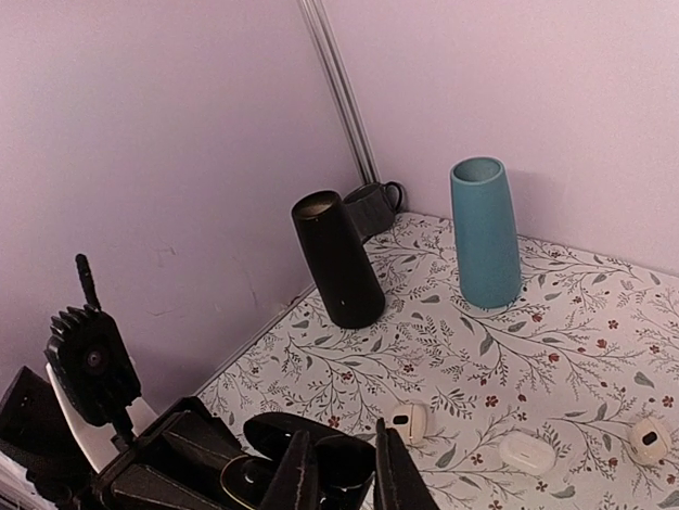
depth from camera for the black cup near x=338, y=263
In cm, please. 51.7 cm from the camera.
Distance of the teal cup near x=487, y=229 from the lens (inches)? Maybe 17.4 in.
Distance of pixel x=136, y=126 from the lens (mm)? It's roughly 481 mm from the lens.
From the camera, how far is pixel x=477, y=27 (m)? About 0.451 m.
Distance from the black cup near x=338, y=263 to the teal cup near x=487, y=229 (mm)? roughly 207 mm
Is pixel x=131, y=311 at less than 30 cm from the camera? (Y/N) N
